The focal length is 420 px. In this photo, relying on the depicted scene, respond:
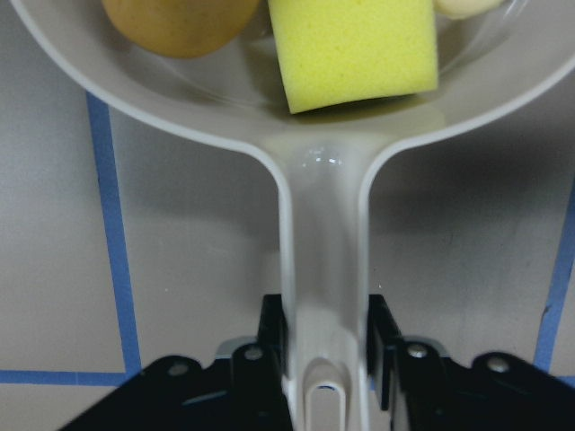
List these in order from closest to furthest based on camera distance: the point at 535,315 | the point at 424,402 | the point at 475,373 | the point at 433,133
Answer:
the point at 424,402 < the point at 475,373 < the point at 433,133 < the point at 535,315

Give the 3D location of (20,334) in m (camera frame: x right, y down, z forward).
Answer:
(-0.155, 0.068, 0.236)

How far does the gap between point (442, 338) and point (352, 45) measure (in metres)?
0.167

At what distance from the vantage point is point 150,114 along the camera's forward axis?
0.435 ft

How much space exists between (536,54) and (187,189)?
0.520 ft

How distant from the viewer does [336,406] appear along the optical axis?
0.535 feet

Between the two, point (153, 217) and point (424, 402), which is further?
point (153, 217)

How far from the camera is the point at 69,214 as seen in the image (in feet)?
0.703

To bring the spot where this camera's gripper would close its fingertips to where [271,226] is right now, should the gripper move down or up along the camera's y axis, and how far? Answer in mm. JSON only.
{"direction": "up", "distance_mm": 32}

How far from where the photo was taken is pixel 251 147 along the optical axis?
0.449 ft

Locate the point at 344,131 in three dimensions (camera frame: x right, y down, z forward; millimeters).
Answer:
(18, -30, 154)

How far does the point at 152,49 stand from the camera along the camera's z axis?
0.530 feet

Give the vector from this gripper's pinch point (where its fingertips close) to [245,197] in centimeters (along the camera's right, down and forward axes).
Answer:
(-3.6, -4.7, 5.2)

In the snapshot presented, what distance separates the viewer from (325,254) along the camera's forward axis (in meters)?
0.158

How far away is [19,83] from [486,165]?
0.740 feet

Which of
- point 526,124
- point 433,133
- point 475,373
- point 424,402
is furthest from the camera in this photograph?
point 526,124

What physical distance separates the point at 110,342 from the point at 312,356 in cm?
13.8

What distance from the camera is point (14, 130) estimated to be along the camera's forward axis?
20.2cm

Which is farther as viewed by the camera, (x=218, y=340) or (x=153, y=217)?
(x=218, y=340)

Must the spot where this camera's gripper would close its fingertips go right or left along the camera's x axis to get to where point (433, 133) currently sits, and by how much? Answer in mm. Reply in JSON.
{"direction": "right", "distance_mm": 32}

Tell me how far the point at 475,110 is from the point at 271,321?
0.314ft

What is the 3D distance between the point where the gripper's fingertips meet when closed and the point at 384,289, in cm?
7.7

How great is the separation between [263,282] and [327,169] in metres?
0.093

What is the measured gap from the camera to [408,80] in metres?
0.160

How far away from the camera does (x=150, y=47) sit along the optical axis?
0.160 metres

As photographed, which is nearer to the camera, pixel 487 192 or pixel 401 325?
pixel 487 192

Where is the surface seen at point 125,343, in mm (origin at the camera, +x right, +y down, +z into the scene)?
(-96, 73, 238)
